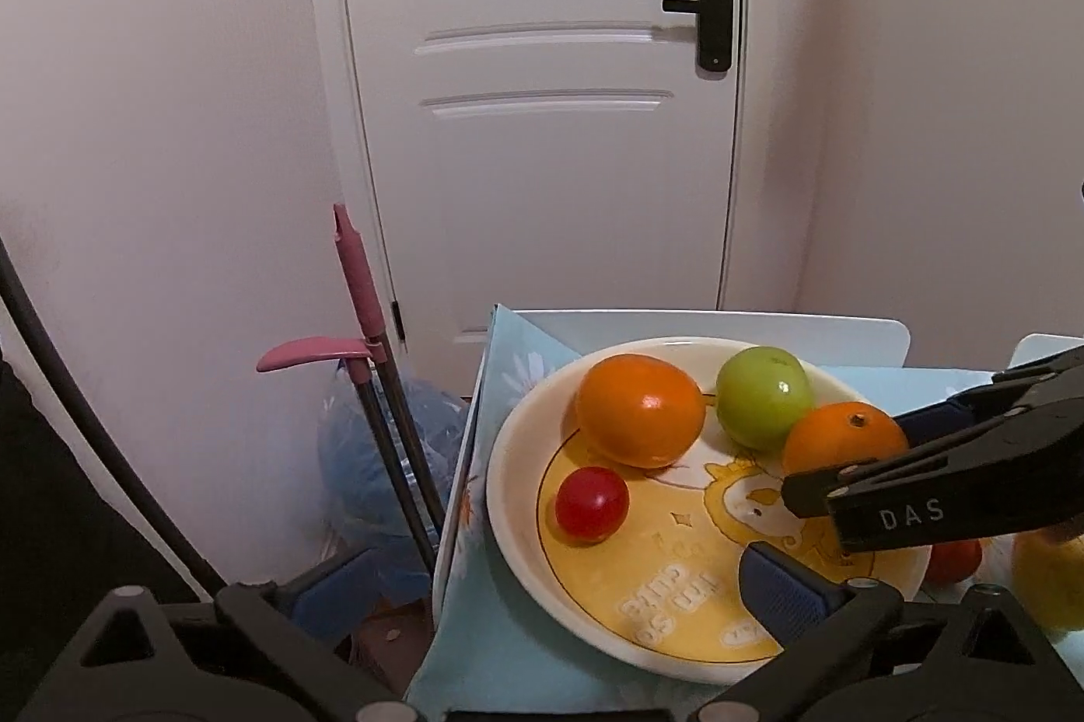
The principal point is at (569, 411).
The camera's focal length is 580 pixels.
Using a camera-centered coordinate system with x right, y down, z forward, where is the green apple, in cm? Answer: (9.6, -1.7, 26.2)
